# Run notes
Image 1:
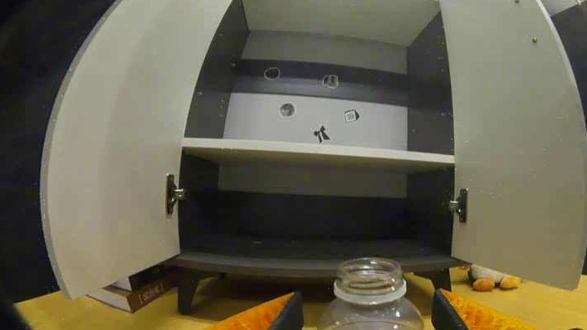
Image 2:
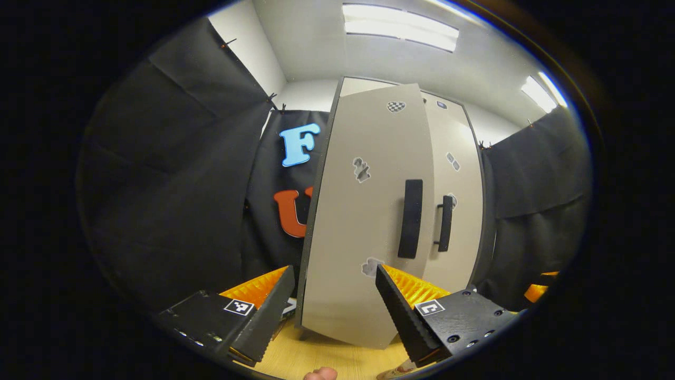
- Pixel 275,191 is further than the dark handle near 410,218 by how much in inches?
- That's about 26.5 inches.
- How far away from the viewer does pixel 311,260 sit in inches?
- Close to 13.8 inches.
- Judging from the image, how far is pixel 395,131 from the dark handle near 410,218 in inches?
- Somewhere around 8.9 inches.
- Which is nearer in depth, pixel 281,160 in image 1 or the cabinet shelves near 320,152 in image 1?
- Should be the cabinet shelves near 320,152 in image 1.
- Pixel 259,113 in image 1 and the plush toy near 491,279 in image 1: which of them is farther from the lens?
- pixel 259,113 in image 1
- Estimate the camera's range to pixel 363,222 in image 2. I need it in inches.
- 13.2 inches.
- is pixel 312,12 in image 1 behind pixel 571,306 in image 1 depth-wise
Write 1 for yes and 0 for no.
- 1
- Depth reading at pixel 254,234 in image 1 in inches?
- 23.5 inches from the camera.
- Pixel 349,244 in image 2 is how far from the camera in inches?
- I'd estimate 13.2 inches.
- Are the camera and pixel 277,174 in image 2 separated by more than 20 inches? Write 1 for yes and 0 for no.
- 1
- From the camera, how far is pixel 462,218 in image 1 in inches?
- Roughly 12.9 inches.
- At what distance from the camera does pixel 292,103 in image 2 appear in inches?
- Maybe 76.8 inches.
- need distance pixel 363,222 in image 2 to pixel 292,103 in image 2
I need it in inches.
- ~89.6 inches
